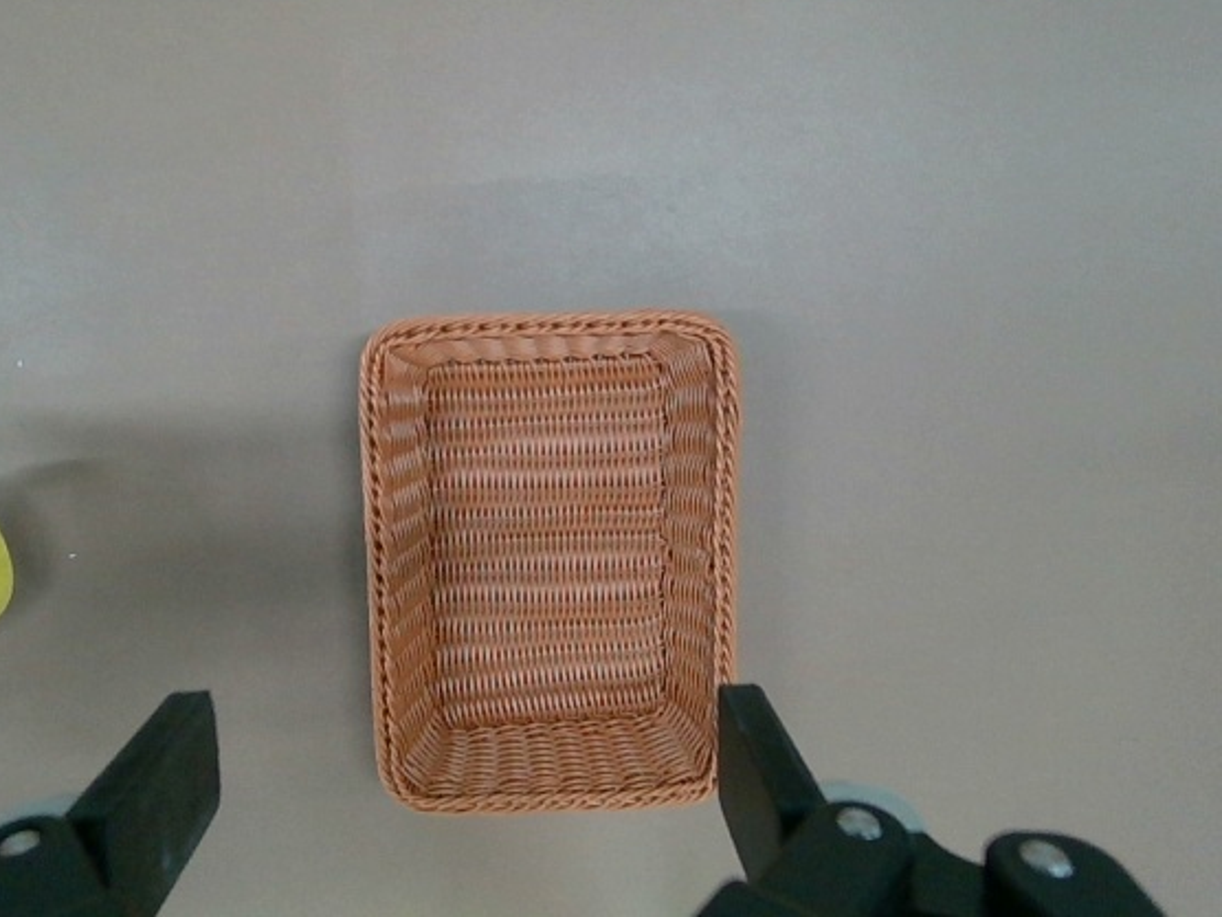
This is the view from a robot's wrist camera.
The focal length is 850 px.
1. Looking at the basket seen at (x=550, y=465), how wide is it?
It's about 23.9 cm across.
